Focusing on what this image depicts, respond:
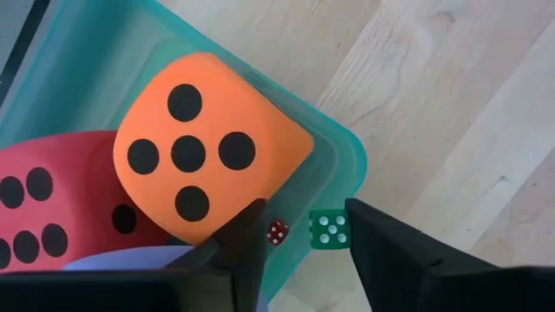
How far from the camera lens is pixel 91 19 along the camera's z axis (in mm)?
184

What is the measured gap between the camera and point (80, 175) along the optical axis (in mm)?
137

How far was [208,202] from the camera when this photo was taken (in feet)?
0.410

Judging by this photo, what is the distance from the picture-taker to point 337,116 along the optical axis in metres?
0.195

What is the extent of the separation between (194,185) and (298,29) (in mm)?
134

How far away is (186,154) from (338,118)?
111 mm

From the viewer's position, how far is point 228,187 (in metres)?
0.123

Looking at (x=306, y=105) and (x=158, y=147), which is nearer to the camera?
(x=158, y=147)

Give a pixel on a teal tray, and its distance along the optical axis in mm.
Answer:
(341, 152), 194 mm

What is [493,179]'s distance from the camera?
0.179m

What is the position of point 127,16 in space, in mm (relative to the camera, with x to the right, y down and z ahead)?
(-109, -102, 199)

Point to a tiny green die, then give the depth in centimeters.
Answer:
(329, 227), 10.1 centimeters

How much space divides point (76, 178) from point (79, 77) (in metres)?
0.111

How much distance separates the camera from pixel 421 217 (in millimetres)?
188

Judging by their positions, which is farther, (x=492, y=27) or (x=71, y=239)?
(x=492, y=27)

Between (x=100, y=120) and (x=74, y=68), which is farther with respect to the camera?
(x=100, y=120)

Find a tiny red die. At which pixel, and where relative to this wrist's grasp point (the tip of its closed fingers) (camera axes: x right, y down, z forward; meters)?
(277, 231), offset (-0.011, 0.033, 0.091)

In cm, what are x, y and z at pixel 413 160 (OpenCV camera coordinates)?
(8.9, 0.1, 18.7)

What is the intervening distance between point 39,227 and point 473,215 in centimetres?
25.1

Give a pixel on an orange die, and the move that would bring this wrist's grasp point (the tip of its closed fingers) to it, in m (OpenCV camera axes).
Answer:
(204,148), offset (-0.043, -0.024, 0.014)

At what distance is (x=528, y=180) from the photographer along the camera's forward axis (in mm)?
176
